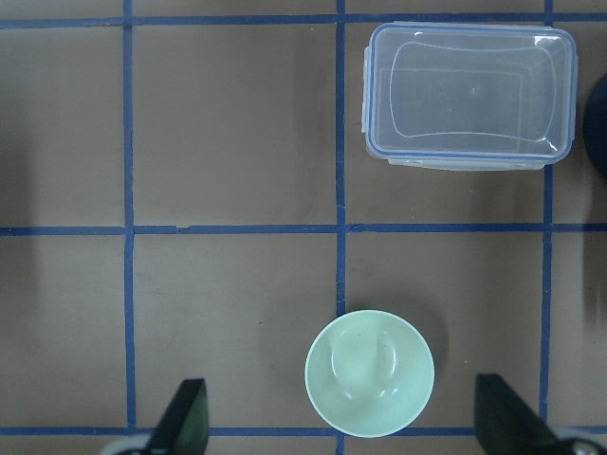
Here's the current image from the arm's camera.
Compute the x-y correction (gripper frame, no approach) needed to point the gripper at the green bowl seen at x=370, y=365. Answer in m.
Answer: Shift 0.061m right and 0.137m down.
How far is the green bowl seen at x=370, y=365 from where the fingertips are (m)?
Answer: The gap is 0.362m.
